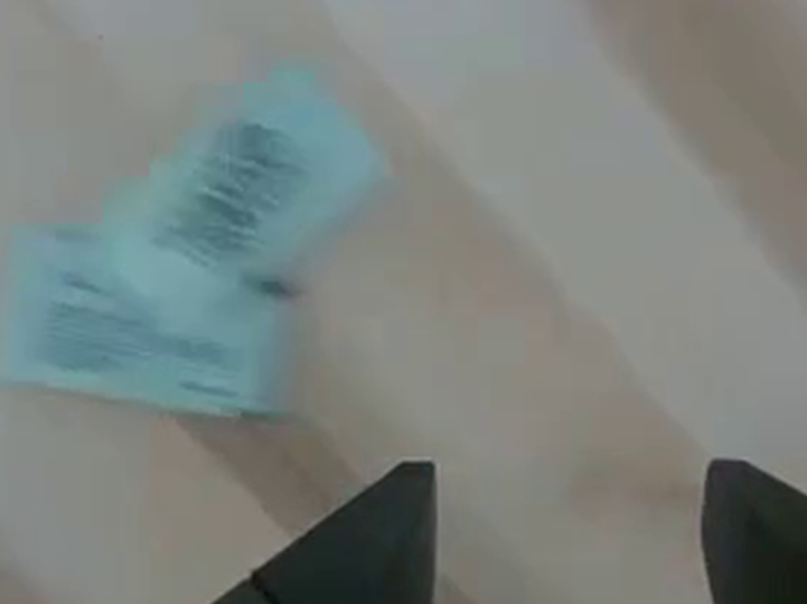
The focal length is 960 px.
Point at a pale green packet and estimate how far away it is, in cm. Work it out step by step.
Location: (89, 344)
Edges: (4, 297), (282, 344)
Span in pixels = √((282 − 4)² + (344 − 297)²) = 282 px
Actual span ≈ 6.5 cm
Distance = focal length × actual span / span in pixels = 960 × 6.5 / 282 = 22.1 cm
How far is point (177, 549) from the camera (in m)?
0.24
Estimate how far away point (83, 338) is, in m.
0.22
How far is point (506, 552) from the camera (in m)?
0.26
